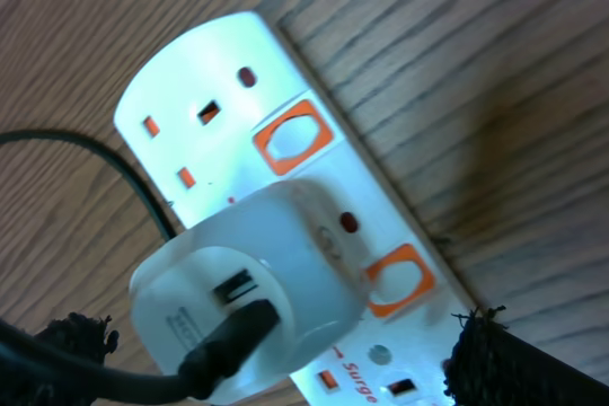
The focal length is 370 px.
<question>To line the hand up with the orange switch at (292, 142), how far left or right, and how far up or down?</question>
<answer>0.1 inches right, 1.6 inches up</answer>
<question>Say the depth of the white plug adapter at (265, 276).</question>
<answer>3.4 inches</answer>
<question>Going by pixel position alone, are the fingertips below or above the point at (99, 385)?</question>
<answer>above</answer>
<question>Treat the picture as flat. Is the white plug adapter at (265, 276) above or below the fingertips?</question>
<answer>above</answer>
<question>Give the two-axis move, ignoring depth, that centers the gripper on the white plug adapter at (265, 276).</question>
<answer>0.2 inches left, 0.8 inches up</answer>
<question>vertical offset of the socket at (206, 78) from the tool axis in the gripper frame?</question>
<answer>2.3 inches up</answer>
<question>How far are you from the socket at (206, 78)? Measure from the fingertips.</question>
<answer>3.2 inches</answer>
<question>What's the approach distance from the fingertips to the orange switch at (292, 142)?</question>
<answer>1.5 inches</answer>
